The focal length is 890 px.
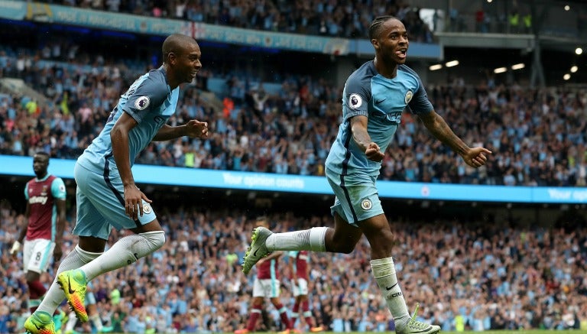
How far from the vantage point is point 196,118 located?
106 ft

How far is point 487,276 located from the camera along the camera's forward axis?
104ft

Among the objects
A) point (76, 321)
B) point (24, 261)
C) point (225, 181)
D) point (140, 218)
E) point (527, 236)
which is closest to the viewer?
point (140, 218)

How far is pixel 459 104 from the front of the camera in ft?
127

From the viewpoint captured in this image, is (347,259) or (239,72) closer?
(347,259)

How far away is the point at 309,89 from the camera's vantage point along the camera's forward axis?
123ft

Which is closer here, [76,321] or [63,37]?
[76,321]

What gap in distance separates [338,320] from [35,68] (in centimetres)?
1360

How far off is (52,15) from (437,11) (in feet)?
59.3

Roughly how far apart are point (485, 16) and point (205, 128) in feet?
113

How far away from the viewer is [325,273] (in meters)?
27.9

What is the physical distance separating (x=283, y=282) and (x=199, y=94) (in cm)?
1039

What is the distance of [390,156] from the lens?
112 feet

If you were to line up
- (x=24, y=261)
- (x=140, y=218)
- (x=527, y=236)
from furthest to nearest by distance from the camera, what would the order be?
1. (x=527, y=236)
2. (x=24, y=261)
3. (x=140, y=218)

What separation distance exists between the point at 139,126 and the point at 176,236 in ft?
66.1

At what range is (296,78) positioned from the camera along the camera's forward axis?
129ft

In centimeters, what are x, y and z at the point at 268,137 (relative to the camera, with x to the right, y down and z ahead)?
(-92, -108, 3303)

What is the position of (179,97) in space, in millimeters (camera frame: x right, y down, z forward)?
(-4084, -2502, 31969)

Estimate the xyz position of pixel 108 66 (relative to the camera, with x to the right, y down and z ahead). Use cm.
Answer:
(-692, -374, 3319)

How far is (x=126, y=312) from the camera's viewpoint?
22.2 m

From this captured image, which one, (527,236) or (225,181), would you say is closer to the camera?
(225,181)

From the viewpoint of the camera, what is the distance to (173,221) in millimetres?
28891

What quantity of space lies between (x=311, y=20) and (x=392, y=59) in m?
30.6
